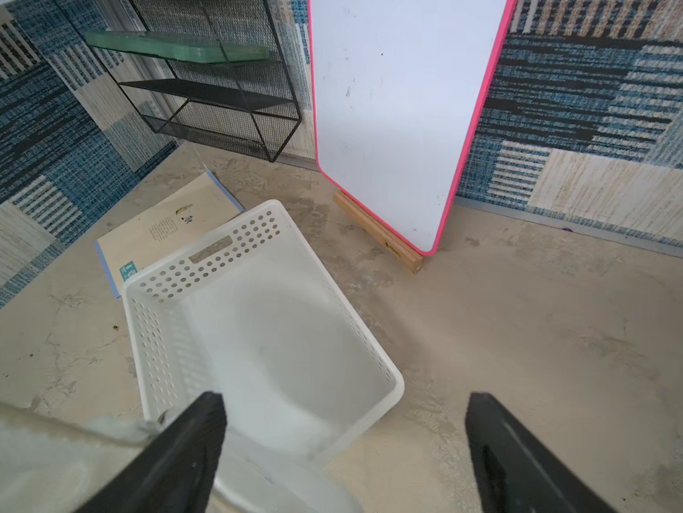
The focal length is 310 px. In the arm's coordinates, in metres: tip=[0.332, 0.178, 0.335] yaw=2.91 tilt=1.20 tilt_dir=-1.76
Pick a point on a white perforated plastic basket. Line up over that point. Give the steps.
White perforated plastic basket: at (246, 325)
Going straight down, the gripper lands at: (378, 498)
Offset right in the image ≈ -0.190 m
Offset up in the image ≈ 0.194 m
Image right, in the arm's axes = (cos(yaw), sin(yaw)) = (cos(2.91), sin(2.91)) = (-0.973, 0.230)
Image up, in the arm's axes = (-sin(yaw), cos(yaw)) = (-0.230, -0.973)
Move = offset right × image right + offset up × image up = -0.190 × (-0.973, 0.230) + 0.194 × (-0.230, -0.973) = (0.140, -0.232) m
New position = tip + move = (0.332, 0.178) + (0.140, -0.232) = (0.472, -0.054) m
Length of the move = √(0.140² + (-0.232)²) = 0.271 m
Lined up before moving (within 0.02 m)? 0.271 ≥ 0.02, so no
